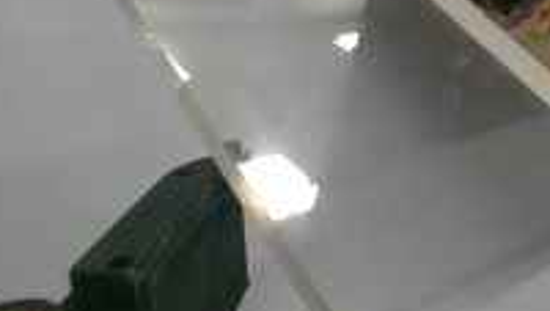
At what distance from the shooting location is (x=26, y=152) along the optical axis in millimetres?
136

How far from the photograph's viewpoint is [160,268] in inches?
2.65

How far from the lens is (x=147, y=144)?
0.15m

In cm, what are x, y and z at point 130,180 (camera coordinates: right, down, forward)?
(-3.1, 0.5, 14.0)

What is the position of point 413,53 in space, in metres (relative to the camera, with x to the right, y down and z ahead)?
(0.030, -0.022, 0.124)

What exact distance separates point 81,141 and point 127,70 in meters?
0.02

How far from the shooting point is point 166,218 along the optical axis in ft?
0.25

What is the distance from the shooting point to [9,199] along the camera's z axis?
12.9 centimetres

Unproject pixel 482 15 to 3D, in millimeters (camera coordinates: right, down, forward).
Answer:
(55, -38, 152)

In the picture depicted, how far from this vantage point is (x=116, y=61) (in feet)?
0.51

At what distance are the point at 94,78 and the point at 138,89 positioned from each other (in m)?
0.01

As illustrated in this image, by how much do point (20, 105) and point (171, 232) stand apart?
8.3 cm

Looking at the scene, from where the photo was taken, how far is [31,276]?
0.12m

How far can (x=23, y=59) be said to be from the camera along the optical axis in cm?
14.7

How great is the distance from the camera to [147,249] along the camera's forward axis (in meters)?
0.07
